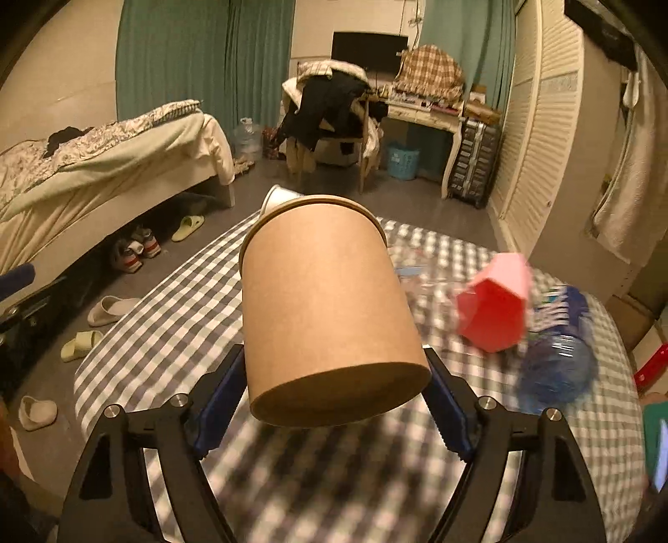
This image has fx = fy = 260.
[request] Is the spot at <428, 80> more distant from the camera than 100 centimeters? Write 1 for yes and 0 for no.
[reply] 1
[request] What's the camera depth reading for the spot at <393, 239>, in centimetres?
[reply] 30 centimeters
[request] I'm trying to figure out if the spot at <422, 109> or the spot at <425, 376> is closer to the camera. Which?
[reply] the spot at <425, 376>
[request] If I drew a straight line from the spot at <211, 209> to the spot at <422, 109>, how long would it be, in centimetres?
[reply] 166 centimeters
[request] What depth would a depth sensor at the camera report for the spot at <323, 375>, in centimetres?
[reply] 7 centimeters
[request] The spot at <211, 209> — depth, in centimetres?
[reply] 142 centimeters
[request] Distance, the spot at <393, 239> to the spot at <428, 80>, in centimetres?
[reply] 215 centimeters
